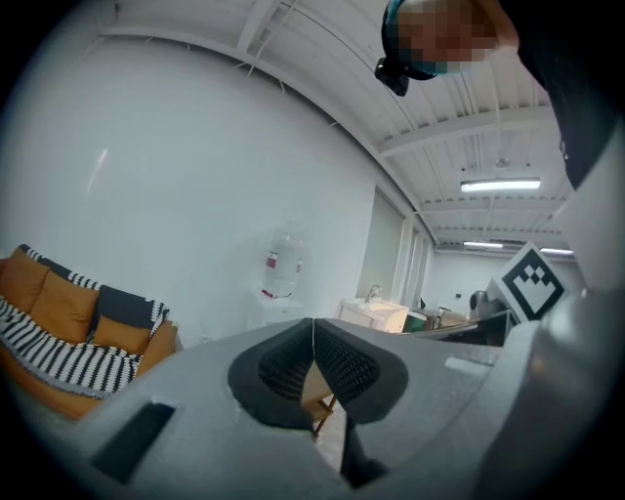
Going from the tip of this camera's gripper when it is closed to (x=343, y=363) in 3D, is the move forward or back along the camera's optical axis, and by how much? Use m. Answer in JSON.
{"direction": "back", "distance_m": 0.036}

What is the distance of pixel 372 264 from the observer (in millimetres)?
2282

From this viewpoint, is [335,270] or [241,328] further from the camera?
[335,270]

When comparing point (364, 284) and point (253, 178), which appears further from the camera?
point (364, 284)

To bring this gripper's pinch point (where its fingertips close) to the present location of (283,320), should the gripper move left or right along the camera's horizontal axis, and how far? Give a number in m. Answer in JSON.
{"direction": "left", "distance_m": 0.200}

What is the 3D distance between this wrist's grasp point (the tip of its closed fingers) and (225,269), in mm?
1053

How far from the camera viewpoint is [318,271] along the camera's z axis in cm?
143.1

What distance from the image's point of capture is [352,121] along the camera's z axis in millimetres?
1433

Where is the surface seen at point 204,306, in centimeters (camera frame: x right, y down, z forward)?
(-76.3, 41.9, 86.1)

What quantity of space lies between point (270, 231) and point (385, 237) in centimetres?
216.7

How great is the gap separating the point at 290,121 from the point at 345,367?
171.1cm

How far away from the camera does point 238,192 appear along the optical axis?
97.5 cm

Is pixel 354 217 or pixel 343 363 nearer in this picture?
pixel 343 363

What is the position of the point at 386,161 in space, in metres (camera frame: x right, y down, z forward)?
(1.087, -1.270, 1.882)

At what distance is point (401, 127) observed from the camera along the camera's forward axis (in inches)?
54.82

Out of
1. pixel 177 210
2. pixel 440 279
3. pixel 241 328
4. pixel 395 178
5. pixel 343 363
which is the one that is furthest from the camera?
pixel 440 279

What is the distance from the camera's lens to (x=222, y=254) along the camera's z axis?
0.93 metres

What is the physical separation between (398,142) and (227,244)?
2.29 meters

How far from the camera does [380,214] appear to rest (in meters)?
2.40

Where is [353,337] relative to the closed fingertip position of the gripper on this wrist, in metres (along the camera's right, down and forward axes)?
(0.016, 0.001, -0.031)

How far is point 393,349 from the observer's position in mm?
62

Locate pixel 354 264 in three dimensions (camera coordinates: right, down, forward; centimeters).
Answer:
(50.1, 21.2, 175.8)

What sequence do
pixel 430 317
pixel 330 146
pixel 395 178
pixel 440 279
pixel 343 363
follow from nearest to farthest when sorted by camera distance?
pixel 343 363 → pixel 330 146 → pixel 395 178 → pixel 430 317 → pixel 440 279

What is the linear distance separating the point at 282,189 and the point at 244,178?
321 millimetres

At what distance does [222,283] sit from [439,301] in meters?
5.88

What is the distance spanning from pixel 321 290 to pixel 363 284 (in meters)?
0.97

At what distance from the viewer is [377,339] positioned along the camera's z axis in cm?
7.4
